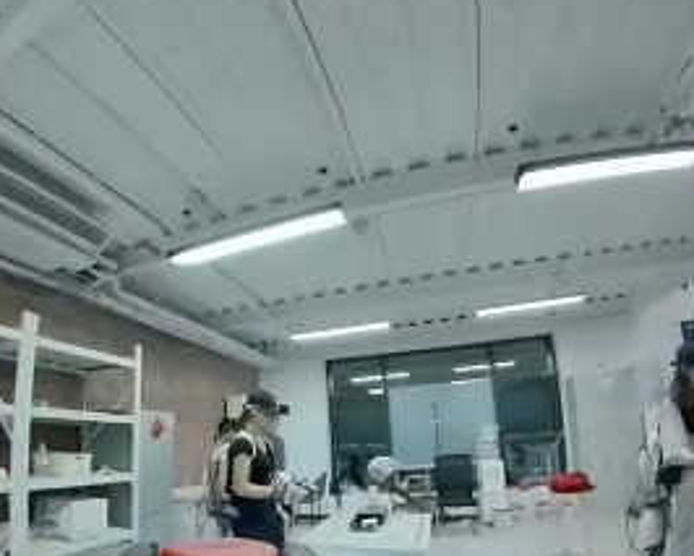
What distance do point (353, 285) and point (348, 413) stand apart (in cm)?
201.0

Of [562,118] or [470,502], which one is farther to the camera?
[470,502]

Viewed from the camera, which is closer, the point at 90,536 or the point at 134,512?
the point at 90,536

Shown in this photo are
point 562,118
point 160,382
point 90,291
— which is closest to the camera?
point 562,118

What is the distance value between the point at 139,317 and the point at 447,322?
3.897 metres

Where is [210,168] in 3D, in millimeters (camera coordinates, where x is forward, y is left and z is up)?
(2292, 801, 692)

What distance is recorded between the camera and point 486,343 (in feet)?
17.522

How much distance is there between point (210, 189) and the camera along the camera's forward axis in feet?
8.103

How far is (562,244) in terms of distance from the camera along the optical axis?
387.6cm

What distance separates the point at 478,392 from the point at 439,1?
4593 mm

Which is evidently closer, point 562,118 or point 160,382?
point 562,118

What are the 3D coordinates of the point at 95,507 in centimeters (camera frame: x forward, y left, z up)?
(185.3, 152.7, -145.6)

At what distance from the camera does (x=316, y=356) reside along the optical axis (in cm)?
552.4

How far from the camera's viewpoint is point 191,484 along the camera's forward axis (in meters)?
3.830

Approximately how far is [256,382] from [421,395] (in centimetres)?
234.5

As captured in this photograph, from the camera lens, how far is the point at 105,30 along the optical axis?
132.8 centimetres

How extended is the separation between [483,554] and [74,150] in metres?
4.659

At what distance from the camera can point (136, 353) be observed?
8.372 ft

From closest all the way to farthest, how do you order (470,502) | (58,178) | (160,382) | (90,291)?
(58,178) → (90,291) → (160,382) → (470,502)

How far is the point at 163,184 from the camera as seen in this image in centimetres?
231.2

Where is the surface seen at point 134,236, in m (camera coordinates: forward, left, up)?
(2.767, 1.622, 0.374)

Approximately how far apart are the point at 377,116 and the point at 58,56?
1.596m

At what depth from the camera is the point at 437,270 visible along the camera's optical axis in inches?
164.92
